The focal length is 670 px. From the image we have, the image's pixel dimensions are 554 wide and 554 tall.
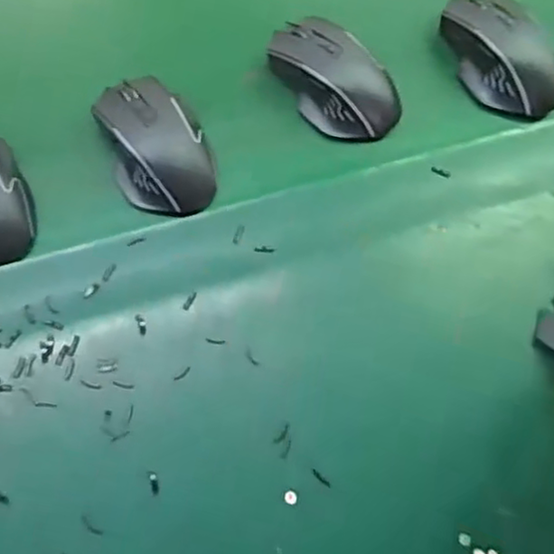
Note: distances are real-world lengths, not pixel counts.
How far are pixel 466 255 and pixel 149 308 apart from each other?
228mm

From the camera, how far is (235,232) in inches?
18.97

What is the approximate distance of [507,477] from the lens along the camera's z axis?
459 mm

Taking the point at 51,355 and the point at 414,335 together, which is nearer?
the point at 51,355

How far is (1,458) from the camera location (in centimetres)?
42.0

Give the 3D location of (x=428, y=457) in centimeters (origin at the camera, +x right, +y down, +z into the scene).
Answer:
(8.8, 10.4, 46.0)

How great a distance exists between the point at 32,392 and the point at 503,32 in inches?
17.22

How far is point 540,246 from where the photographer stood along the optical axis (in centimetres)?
51.8

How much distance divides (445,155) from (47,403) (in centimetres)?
33.4

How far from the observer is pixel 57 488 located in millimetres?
422

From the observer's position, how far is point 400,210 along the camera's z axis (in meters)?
0.512

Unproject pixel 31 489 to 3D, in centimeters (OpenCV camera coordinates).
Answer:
(-15.1, 12.5, 41.9)

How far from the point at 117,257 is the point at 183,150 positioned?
0.301ft

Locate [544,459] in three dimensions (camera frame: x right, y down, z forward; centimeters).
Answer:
(15.3, 10.1, 46.0)

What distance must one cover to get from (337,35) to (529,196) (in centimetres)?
18.5

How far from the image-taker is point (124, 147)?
0.469 m

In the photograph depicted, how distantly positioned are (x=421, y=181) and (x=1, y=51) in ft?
1.679

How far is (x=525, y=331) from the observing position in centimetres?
49.3

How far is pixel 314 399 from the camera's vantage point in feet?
1.512
